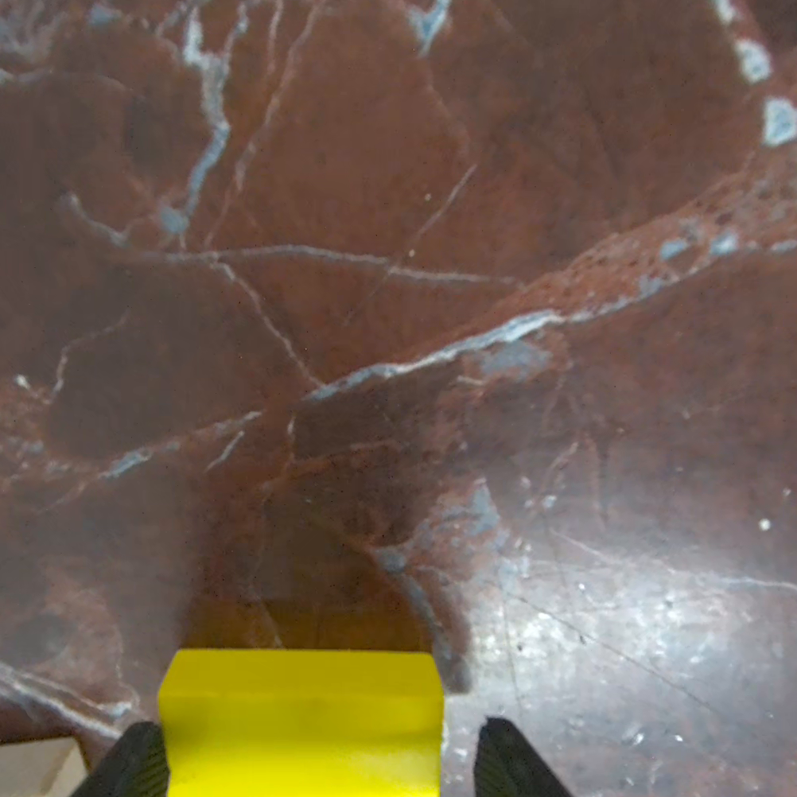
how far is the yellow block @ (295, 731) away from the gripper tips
0.7 cm, roughly.

